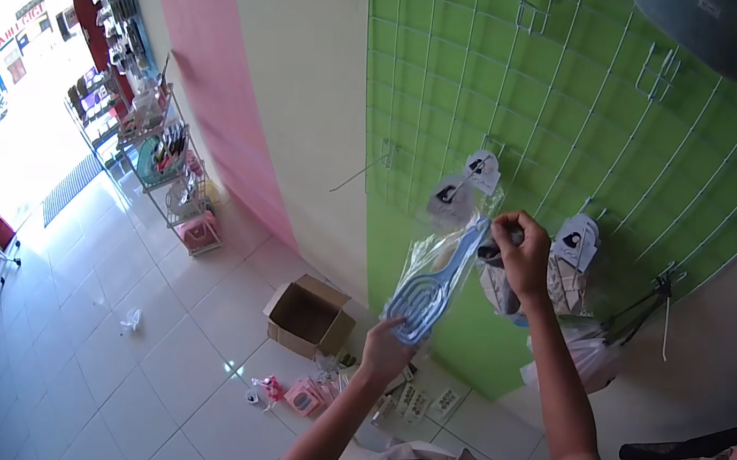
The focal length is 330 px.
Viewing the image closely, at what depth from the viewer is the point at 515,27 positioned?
1.007 feet

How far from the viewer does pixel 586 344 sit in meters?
0.456

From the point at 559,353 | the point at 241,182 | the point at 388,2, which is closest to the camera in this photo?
the point at 559,353

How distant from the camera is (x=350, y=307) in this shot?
3.997 ft

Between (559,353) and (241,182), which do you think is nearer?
(559,353)

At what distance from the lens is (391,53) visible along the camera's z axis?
0.464 metres

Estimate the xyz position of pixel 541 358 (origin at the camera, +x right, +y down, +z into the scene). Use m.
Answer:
(0.195, 0.145, 0.315)

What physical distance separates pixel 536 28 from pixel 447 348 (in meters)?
1.137

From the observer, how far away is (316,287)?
1281mm

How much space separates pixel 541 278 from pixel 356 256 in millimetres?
874

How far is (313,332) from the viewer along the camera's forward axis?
1417 millimetres

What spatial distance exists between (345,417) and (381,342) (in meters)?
0.129

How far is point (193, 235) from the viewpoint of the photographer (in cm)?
148.0

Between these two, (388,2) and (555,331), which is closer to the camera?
(555,331)

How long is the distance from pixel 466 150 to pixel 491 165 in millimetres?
50

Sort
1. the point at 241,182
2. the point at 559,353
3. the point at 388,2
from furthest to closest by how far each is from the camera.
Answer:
1. the point at 241,182
2. the point at 388,2
3. the point at 559,353

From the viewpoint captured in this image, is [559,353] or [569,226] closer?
[559,353]

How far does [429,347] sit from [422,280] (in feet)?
2.890

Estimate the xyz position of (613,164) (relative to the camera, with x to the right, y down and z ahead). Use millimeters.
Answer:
(310, -88, 328)

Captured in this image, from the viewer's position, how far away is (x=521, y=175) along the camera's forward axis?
0.460 metres

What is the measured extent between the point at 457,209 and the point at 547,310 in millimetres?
174

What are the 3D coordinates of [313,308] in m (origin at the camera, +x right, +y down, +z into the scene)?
(-0.227, 0.323, 1.321)

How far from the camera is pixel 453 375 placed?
1.199m
